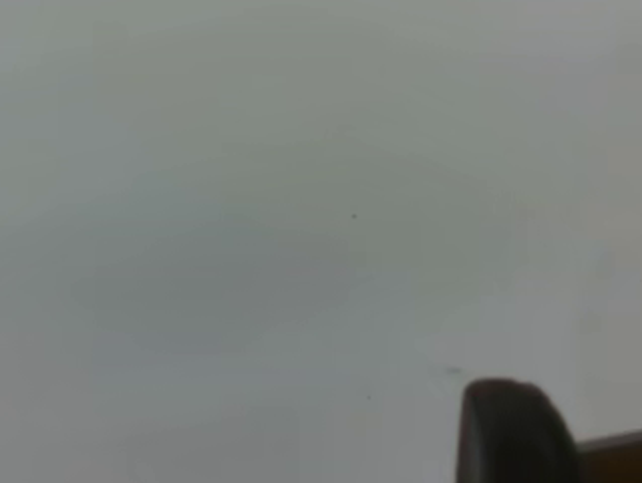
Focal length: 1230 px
At what distance from the camera does the spot at (568, 220) appear? Reply in plain English.
The camera is 20.0 in from the spot at (568, 220).
At what distance from the camera does the spot at (640, 320) appear? Reply in plain English.
19.3 in or so.
what is distance of the spot at (393, 81) to the camera
Reply in plain English.
That's 21.0 in.
Depth to the spot at (323, 290), please. Reply in plain English.
The depth is 19.5 in.
Estimate depth: the spot at (337, 53). Reply in plain English.
It's 21.2 in away.
Calculate the distance from the spot at (337, 53) to the spot at (640, 320). Reply in plain English.
Around 6.7 in.
Not the pixel distance, the real one: how far is the spot at (568, 220) from the spot at (145, 11)? Reply in plain English.
About 8.1 in apart.
